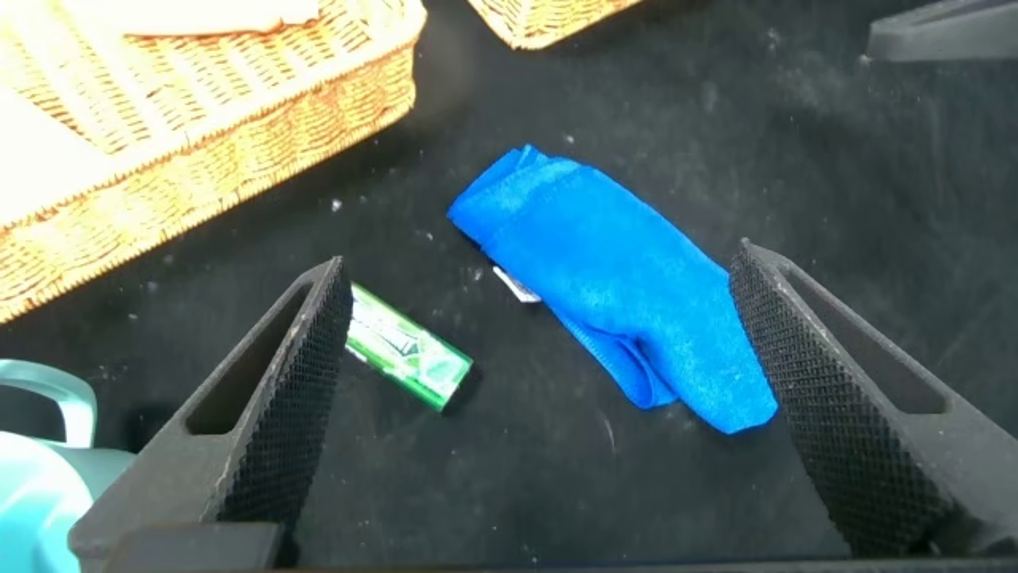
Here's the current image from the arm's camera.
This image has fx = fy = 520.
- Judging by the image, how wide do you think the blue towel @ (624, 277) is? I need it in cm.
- It's about 8.1 cm across.
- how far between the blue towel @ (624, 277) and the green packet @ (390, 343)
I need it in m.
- About 0.123 m.
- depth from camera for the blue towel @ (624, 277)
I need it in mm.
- I'd estimate 262 mm.
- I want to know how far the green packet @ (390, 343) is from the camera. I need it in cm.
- That's 25.9 cm.
